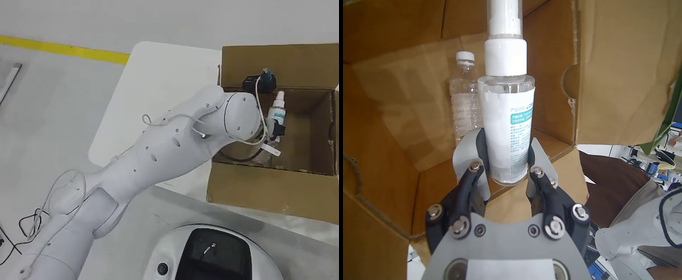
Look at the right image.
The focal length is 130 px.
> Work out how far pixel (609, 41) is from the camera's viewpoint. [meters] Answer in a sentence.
In this image, the depth of pixel (609, 41) is roughly 0.147 m.
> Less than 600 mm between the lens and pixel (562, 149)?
Yes
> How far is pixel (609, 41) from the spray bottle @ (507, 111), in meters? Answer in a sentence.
distance from pixel (609, 41) to the spray bottle @ (507, 111) is roughly 0.182 m
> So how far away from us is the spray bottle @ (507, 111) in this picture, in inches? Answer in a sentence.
Along the camera's viewing axis, the spray bottle @ (507, 111) is 3.2 in out.
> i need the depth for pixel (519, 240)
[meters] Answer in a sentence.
The distance from the camera to pixel (519, 240) is 0.053 m.
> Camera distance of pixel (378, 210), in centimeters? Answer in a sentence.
Pixel (378, 210) appears at a camera distance of 12.1 cm.
